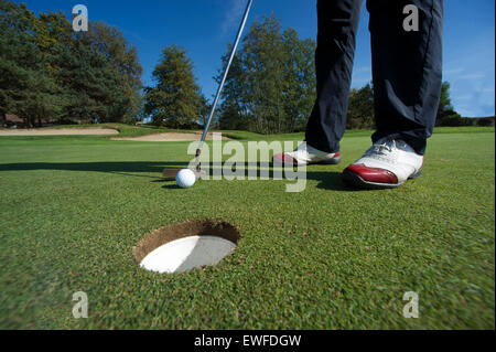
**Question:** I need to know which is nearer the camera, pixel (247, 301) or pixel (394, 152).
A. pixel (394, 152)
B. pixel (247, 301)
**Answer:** B. pixel (247, 301)

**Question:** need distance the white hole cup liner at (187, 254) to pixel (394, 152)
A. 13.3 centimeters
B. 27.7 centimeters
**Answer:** B. 27.7 centimeters

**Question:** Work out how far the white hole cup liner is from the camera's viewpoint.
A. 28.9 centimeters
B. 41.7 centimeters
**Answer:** A. 28.9 centimeters

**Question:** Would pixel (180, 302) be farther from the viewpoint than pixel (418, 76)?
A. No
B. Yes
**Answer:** A. No

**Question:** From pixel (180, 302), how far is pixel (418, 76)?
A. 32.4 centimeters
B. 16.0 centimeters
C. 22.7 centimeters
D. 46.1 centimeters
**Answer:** A. 32.4 centimeters

